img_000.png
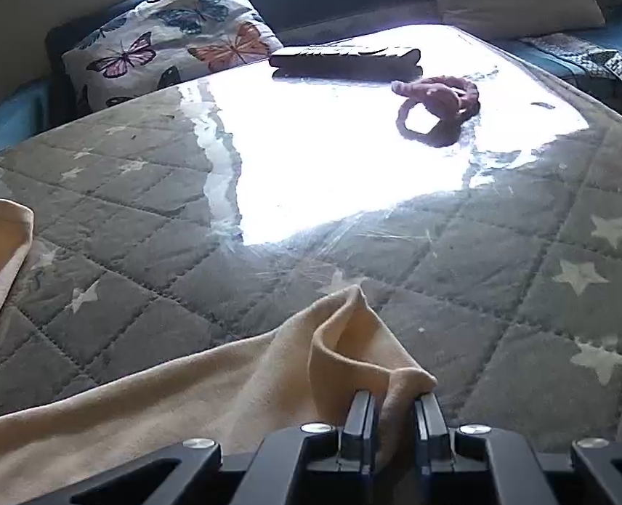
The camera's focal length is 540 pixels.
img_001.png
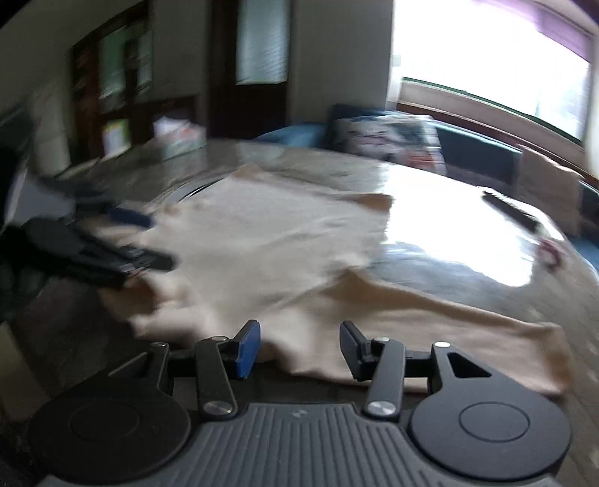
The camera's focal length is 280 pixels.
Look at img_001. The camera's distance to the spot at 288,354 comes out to 18 cm.
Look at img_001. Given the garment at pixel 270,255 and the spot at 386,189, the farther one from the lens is the spot at 386,189.
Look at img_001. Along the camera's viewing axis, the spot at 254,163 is 55 cm out.
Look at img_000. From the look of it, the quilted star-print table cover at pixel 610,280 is 20 cm from the camera.
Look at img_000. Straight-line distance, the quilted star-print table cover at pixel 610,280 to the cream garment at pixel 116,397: 19 cm.
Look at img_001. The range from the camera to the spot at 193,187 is 43 cm.
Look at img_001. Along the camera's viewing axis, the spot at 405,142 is 143 cm out.
